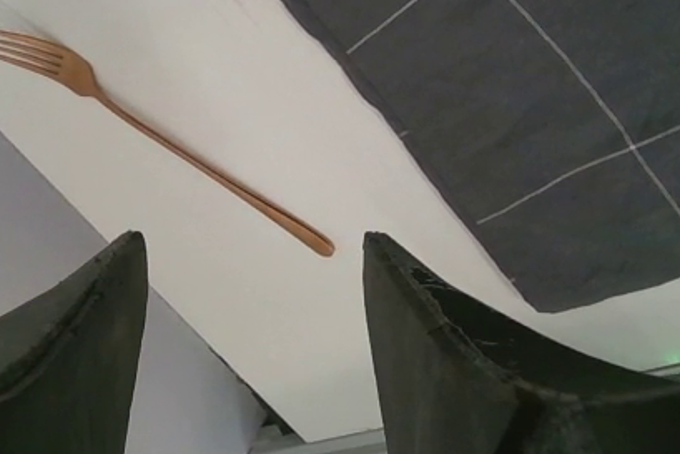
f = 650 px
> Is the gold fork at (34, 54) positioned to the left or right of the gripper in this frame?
left
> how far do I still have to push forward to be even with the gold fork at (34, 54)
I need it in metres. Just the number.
0.191
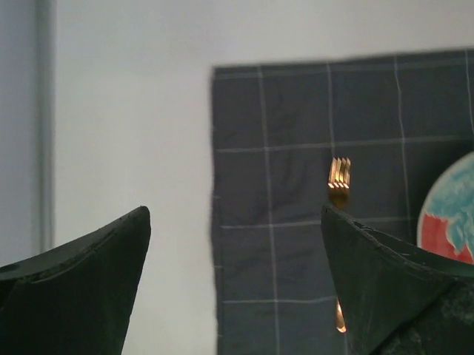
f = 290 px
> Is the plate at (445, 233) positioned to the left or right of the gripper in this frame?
right
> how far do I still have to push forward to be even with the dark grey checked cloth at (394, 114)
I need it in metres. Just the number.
0.213
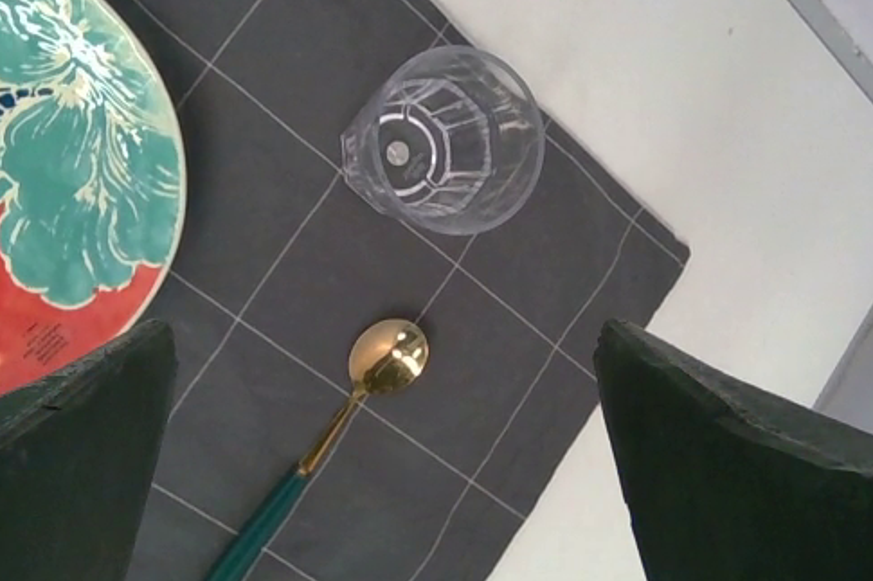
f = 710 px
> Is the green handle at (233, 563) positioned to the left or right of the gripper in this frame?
left
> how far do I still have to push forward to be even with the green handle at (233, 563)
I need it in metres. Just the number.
0.024
